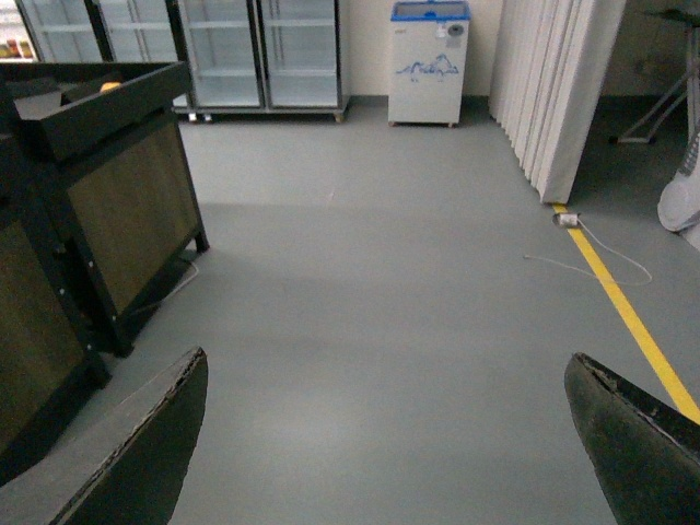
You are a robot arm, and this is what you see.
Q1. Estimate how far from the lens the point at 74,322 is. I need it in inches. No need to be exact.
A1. Approximately 42 inches.

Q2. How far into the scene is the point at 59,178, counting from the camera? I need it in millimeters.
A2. Approximately 1005 millimeters.

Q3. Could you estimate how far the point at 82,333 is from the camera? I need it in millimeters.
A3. Approximately 1099 millimeters.

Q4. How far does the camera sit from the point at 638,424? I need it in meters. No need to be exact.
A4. Approximately 0.08 meters.

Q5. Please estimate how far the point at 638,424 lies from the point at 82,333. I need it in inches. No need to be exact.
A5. Approximately 50 inches.

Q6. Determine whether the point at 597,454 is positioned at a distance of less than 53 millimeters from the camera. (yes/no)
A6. No.

